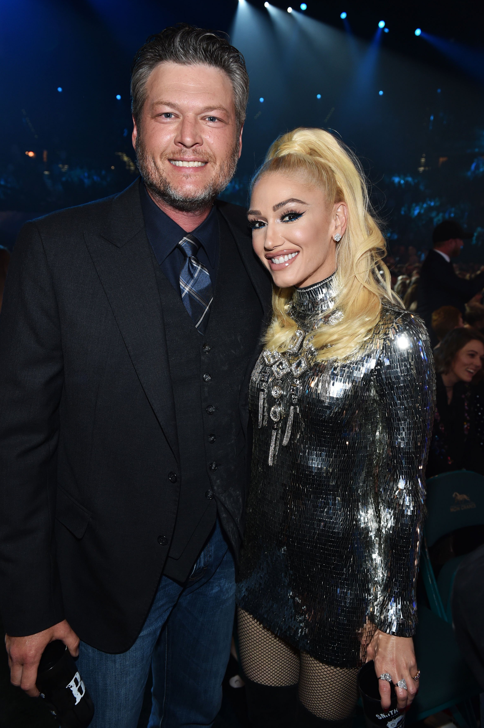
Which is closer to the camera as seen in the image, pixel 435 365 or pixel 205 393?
pixel 205 393

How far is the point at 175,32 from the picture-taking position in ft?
4.56

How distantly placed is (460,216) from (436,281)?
672mm

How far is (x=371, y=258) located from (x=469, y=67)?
3.67 metres

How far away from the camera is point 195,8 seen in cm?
418

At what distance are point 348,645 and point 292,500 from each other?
0.41 meters

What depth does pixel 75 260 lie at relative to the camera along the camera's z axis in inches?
50.6

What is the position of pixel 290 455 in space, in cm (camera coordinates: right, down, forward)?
(14, 26, 144)

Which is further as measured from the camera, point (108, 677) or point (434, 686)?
point (434, 686)

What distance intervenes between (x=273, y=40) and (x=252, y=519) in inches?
183

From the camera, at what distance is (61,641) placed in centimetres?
135

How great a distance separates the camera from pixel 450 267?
4.26 metres

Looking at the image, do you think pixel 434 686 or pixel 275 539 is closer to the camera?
pixel 275 539

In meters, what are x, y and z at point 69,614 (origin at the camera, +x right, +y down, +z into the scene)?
(-0.49, 0.71, 1.45)

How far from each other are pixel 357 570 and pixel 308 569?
14 cm

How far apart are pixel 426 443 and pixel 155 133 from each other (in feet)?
3.68

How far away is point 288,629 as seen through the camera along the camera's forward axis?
1476 millimetres

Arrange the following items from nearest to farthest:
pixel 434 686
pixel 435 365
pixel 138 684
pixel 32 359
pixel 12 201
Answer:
1. pixel 32 359
2. pixel 138 684
3. pixel 434 686
4. pixel 435 365
5. pixel 12 201

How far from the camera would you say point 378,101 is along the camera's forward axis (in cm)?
474

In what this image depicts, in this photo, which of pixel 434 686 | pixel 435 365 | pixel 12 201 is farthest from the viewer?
pixel 12 201

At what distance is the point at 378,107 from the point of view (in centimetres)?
476

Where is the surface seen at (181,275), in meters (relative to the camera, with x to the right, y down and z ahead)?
(-0.17, -0.26, 1.47)

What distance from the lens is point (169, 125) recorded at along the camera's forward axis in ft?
4.64
